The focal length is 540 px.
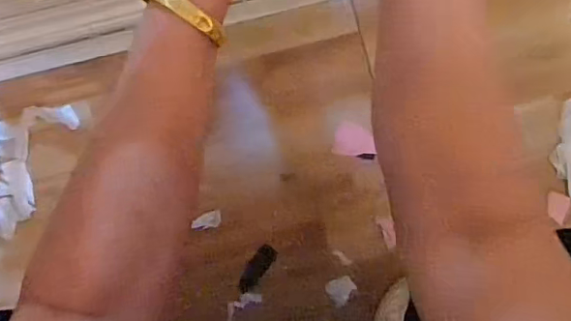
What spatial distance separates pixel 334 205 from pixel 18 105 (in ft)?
1.36

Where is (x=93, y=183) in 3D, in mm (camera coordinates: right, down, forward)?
(-114, 14, 323)

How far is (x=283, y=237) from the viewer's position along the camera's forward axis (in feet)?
2.37

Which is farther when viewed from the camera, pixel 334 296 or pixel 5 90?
pixel 334 296

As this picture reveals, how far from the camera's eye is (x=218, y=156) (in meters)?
0.69

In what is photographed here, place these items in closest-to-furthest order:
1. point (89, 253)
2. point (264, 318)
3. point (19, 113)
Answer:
point (89, 253) < point (19, 113) < point (264, 318)

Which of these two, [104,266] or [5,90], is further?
[5,90]

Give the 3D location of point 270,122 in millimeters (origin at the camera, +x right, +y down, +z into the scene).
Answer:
(-19, -49, 701)

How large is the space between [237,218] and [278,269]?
89 mm

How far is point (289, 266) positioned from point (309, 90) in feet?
0.77

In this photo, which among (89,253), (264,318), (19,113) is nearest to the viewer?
(89,253)

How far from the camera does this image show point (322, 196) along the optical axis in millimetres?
724

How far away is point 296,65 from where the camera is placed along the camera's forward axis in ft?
2.25

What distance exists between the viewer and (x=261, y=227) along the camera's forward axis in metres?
0.72

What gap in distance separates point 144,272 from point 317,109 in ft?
1.35

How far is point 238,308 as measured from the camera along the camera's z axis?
0.71 meters

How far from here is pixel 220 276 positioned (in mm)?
703

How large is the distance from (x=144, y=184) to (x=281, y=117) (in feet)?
1.25

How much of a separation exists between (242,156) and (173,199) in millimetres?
359

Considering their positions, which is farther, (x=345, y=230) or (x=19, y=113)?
(x=345, y=230)

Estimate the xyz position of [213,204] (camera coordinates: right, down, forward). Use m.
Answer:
(-0.092, 0.056, 0.695)

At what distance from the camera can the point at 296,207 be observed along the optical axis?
0.72 metres

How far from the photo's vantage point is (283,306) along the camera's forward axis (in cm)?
72.3
